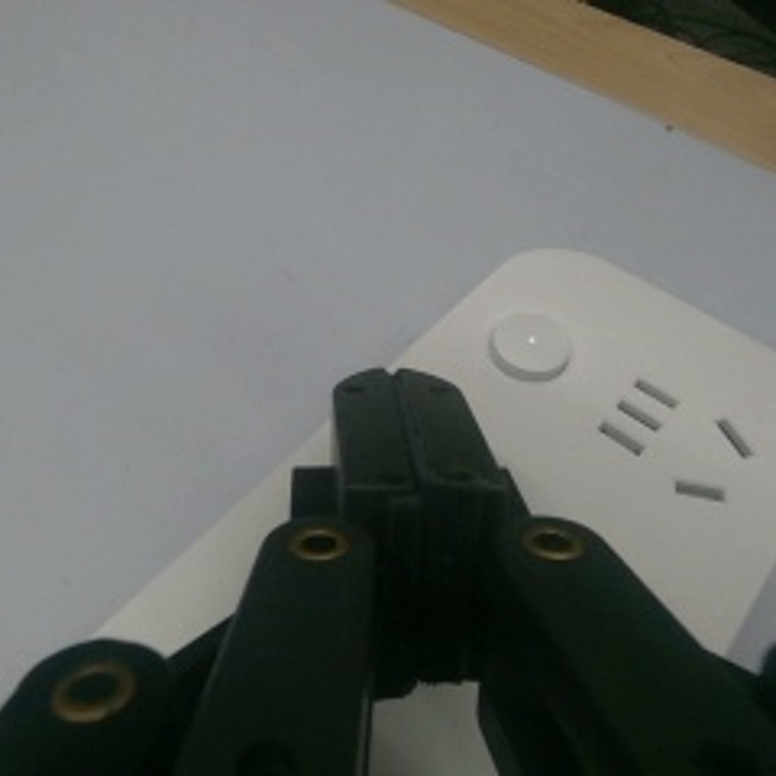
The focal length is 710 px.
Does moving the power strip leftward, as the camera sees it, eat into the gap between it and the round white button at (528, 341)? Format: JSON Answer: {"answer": "yes"}
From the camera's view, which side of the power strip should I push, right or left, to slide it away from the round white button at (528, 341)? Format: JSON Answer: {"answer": "left"}
